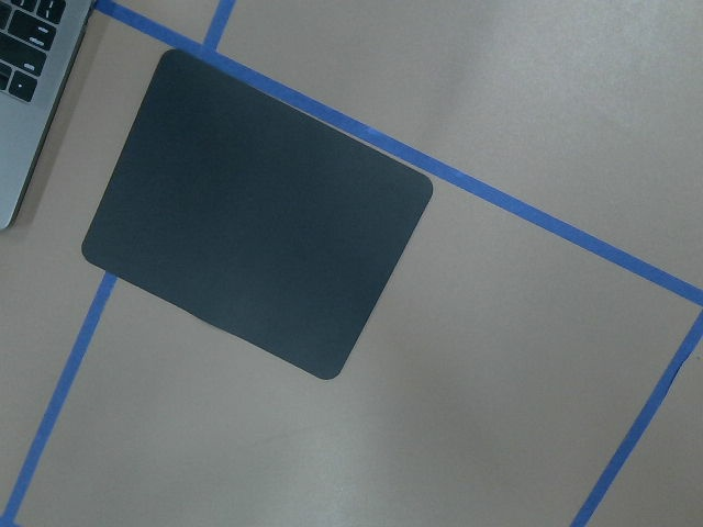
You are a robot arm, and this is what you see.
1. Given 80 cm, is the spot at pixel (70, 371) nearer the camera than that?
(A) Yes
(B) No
A
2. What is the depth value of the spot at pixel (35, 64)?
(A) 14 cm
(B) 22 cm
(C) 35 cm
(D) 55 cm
C
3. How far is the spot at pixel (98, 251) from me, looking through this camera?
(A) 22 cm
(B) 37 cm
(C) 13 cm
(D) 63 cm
B
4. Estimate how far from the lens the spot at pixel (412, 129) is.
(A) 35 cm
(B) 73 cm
A
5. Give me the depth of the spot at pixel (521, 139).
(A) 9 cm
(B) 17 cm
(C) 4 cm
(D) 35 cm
D
